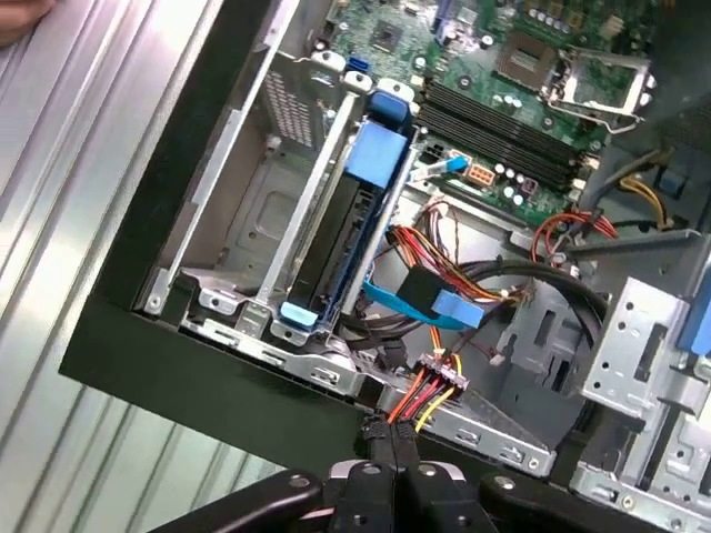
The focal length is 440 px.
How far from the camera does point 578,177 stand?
0.336 meters

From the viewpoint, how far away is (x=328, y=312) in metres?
0.211

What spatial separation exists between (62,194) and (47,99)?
7.8 cm

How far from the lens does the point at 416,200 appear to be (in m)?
0.359

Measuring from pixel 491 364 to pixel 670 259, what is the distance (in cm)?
16.3

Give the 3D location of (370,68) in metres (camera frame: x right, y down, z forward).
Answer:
(0.012, -0.159, 0.342)

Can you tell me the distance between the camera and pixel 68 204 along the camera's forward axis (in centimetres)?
34.9

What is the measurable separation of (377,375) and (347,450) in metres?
0.039

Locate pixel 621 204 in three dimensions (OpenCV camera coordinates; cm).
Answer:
(22.4, -5.6, 36.6)

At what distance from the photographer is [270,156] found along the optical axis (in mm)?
356

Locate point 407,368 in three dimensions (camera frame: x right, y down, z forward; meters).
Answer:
(0.036, 0.066, 0.304)

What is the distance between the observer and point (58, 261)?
34.8 cm

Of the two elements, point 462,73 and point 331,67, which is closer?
point 331,67

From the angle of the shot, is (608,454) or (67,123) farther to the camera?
(67,123)

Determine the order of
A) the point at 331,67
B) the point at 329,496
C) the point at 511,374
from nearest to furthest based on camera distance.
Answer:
the point at 329,496 < the point at 331,67 < the point at 511,374

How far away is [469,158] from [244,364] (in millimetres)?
244

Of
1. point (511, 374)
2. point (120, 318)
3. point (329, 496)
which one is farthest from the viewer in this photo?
point (511, 374)

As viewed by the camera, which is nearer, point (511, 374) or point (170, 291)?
point (170, 291)

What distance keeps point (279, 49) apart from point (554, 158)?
24.3cm

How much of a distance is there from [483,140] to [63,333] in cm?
36.8

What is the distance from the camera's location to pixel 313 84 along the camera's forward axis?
22.4cm

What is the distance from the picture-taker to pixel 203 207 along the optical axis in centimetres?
19.1

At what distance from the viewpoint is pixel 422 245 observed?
293 mm
